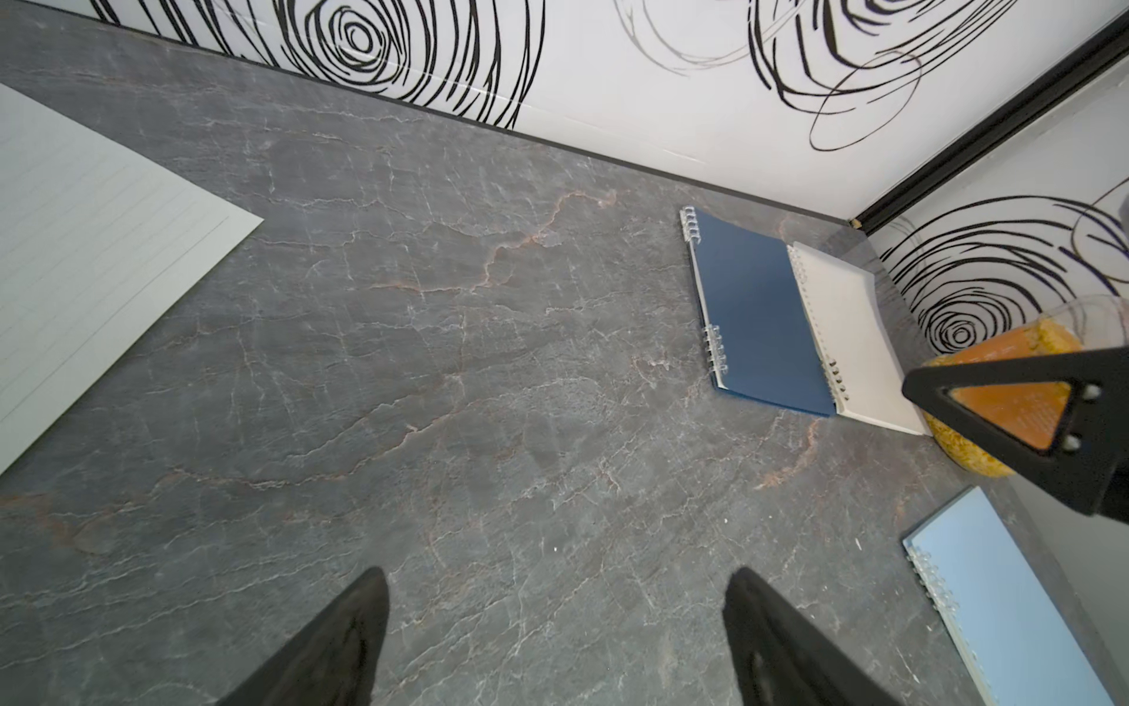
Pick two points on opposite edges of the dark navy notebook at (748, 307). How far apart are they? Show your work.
Real size ≈ 20.7 cm
Edge pixels: (722, 220), (778, 405)
Size in the image = √((778 − 722)² + (405 − 220)²) = 193 px
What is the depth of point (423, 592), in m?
0.20
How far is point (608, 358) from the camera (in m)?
0.31
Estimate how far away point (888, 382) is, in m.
0.46
